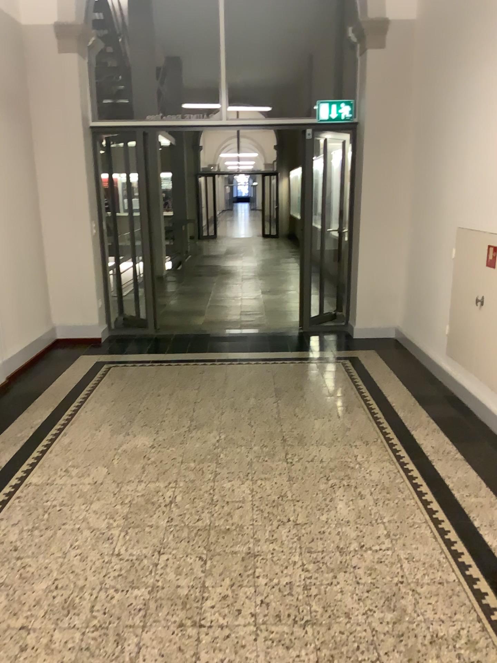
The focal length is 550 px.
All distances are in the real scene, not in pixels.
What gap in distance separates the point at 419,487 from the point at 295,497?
2.14 ft

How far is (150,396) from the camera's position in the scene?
4.09 m

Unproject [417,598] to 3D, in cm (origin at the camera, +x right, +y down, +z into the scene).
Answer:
(63, 103, 205)

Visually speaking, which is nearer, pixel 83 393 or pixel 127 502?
pixel 127 502

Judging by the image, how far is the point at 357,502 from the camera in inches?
106

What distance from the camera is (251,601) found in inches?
80.6

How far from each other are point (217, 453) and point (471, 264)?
225 cm

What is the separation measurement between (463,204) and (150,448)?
2784mm

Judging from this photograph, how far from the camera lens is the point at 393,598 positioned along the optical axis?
2.05 m

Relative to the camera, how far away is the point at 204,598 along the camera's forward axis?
206cm

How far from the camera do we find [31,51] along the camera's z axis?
487cm

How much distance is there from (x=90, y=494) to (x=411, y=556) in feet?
5.12

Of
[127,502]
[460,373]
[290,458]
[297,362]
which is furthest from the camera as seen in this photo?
[297,362]

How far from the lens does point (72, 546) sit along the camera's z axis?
93.1 inches

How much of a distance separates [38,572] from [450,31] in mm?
4389

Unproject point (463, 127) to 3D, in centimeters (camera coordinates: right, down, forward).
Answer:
(154, -141, 390)

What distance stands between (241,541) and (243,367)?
2.38m

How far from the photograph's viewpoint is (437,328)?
4.35 meters

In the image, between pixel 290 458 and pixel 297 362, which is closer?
pixel 290 458

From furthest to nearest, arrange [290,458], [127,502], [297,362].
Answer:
[297,362]
[290,458]
[127,502]

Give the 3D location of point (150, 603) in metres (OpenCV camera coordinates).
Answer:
(-0.36, 1.04, 2.04)

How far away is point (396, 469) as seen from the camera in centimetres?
301
